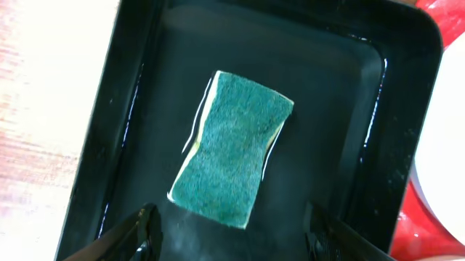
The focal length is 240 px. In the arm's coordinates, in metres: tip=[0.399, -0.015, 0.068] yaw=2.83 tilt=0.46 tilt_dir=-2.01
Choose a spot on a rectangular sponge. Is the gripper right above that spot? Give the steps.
Rectangular sponge: pixel (232, 148)
Where the gripper would land: (225, 186)
Error right in the picture: about 0.004 m
Error up in the picture: about 0.022 m
Picture right, in the arm's axes = (cos(yaw), sin(yaw)) = (cos(2.83), sin(2.83)) = (-0.952, 0.307)
Picture up, in the arm's axes = (-sin(yaw), cos(yaw)) = (-0.307, -0.952)
Move = error right * picture right + error up * picture up = 0.004 * (-0.952, 0.307) + 0.022 * (-0.307, -0.952) = (-0.011, -0.020) m
Goal = tip + move = (0.399, -0.015) + (-0.011, -0.020) = (0.388, -0.035) m
Distance to move = sqrt((-0.011)^2 + (-0.020)^2) = 0.023 m
Lined up (within 0.02 m)? 0.023 >= 0.02, so no
